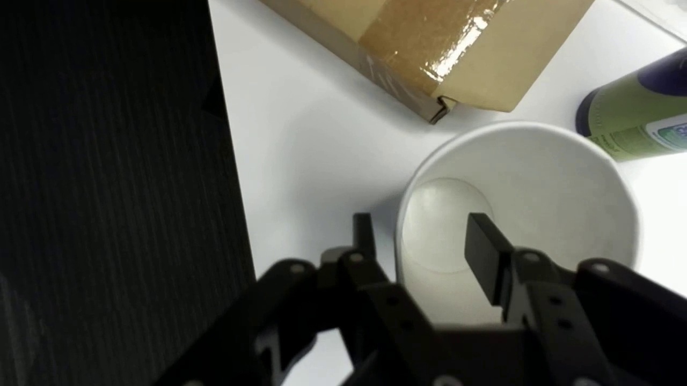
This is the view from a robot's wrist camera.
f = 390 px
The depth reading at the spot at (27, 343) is 1010 mm.
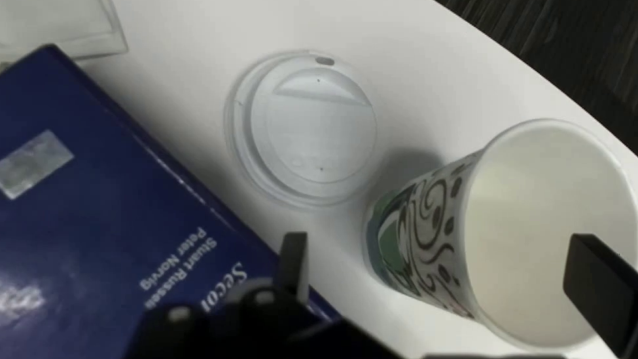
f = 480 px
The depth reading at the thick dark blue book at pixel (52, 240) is 172 mm.
